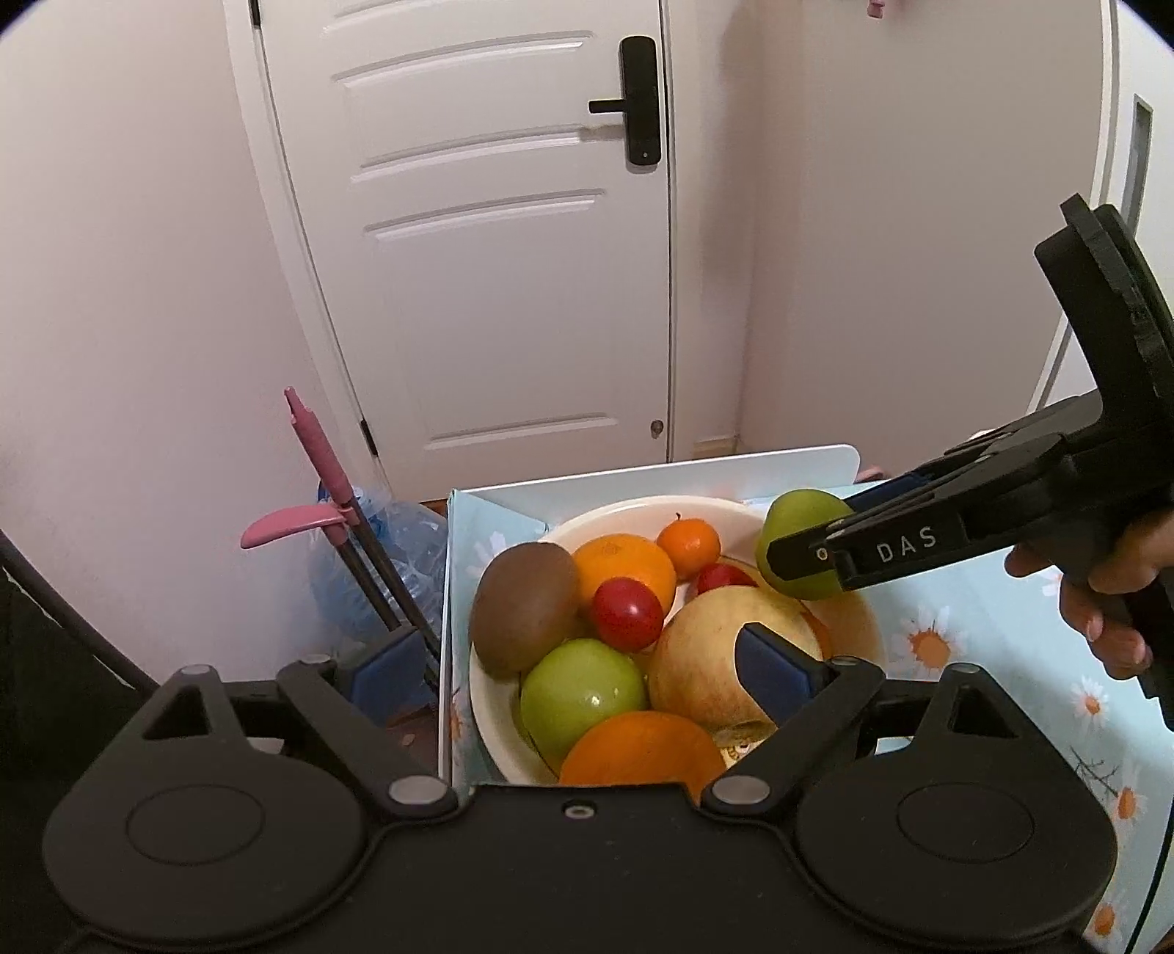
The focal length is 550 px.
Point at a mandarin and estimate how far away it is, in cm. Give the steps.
Pixel: (688, 544)
Edges: (676, 520), (705, 567)
Size in the image = √((705 − 676)² + (567 − 520)²) = 55 px
True size ≈ 3.0 cm
Depth = focal length × true size ÷ size in the image = 550 × 3.0 ÷ 55 = 30.0 cm
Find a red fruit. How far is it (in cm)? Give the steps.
Pixel: (628, 611)
Edges: (601, 639), (650, 590)
Size in the image = √((650 − 601)² + (639 − 590)²) = 69 px
True size ≈ 3.0 cm
Depth = focal length × true size ÷ size in the image = 550 × 3.0 ÷ 69 = 23.9 cm
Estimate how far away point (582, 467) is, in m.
1.466
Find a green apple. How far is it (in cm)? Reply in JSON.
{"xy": [582, 695], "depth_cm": 21.0}
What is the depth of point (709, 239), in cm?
105.4
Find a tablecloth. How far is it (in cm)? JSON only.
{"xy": [990, 646], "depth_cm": 25.6}
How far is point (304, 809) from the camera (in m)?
0.052
